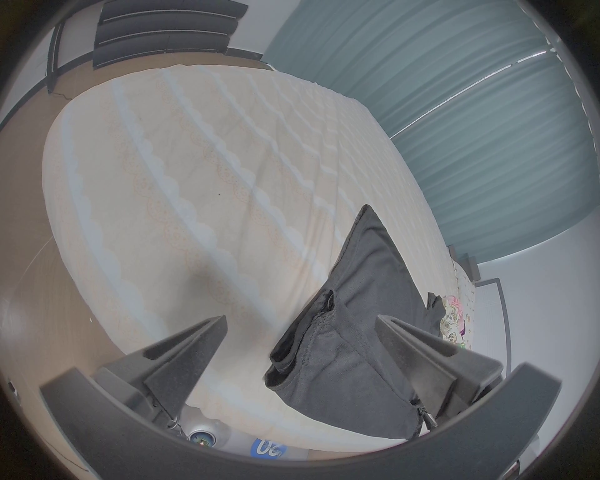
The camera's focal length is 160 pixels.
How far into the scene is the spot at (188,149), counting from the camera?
13.8 centimeters
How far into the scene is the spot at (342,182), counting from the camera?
28.9 centimeters
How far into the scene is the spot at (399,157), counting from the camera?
89.7 centimeters
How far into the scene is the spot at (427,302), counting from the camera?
41.8 centimeters
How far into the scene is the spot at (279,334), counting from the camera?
13.9 centimeters
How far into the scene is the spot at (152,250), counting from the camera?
9.9 centimeters
